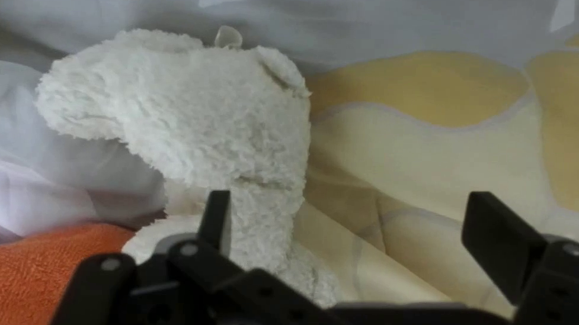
Which is further into the scene, point (x=12, y=27) or the white plush teddy bear @ (x=213, y=110)?
point (x=12, y=27)
Which is further into the scene, point (x=61, y=0) or point (x=242, y=153)?
point (x=61, y=0)
Which is further into the scene, point (x=38, y=293) or point (x=349, y=317)?
point (x=38, y=293)
Which is further into the scene, point (x=343, y=26) or point (x=279, y=92)?
point (x=343, y=26)
